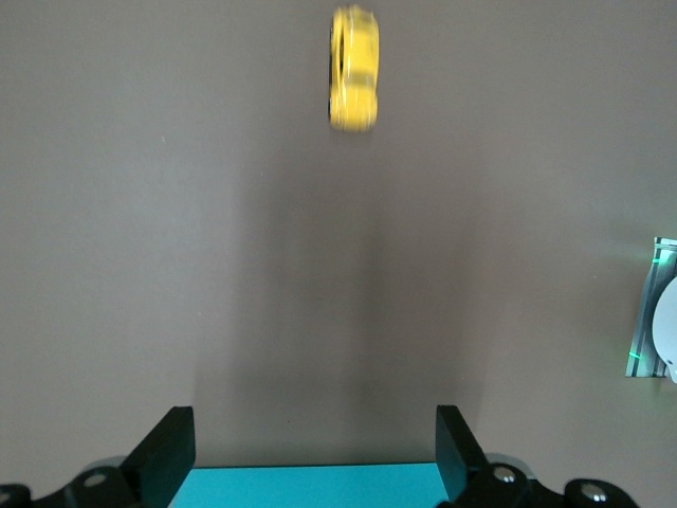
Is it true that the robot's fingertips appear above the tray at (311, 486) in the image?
yes
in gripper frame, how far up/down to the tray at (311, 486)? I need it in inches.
down by 7.6in
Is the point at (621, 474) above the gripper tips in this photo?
no
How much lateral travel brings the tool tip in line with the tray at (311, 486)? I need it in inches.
left by 0.8in
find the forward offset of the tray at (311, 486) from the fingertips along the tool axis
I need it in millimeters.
237mm
